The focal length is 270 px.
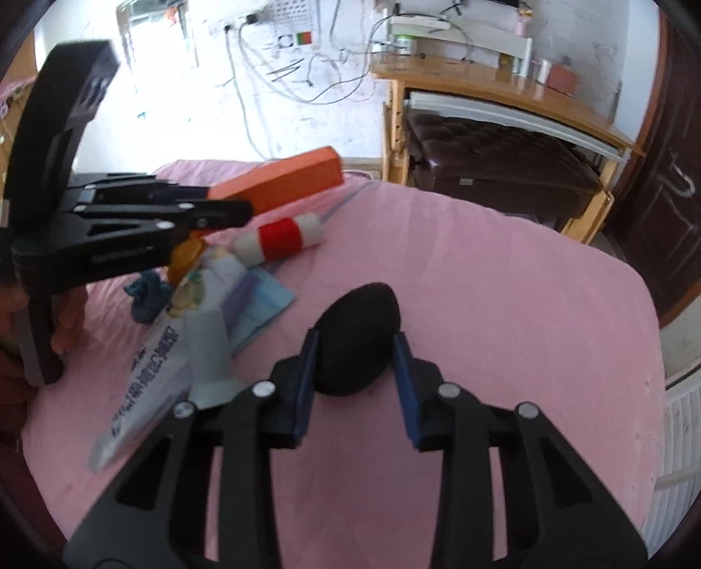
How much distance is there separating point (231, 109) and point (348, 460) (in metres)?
1.768

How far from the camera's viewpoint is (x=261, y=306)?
0.459ft

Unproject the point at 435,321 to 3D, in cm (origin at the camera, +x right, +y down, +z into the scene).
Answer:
(4.1, 2.4, 13.4)

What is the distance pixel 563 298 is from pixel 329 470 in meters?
0.166

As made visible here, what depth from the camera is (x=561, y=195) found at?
0.842 m

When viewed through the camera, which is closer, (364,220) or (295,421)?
(295,421)

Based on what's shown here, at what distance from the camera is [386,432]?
0.102 meters

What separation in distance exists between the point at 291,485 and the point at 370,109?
4.970 feet

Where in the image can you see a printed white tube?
(144, 385)

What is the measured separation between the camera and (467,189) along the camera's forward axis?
86.1 cm

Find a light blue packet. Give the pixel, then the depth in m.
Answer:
(263, 307), 0.140 m

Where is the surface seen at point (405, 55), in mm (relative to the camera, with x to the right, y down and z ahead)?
(218, -967, 872)

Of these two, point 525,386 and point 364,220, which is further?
point 364,220

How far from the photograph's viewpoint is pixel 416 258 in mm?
160

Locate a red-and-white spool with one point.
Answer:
(280, 239)

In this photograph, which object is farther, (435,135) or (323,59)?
(323,59)

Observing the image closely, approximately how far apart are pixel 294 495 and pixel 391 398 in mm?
63

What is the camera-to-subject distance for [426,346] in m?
0.126

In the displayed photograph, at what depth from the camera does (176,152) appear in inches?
59.84

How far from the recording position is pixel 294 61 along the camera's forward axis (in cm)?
104.7
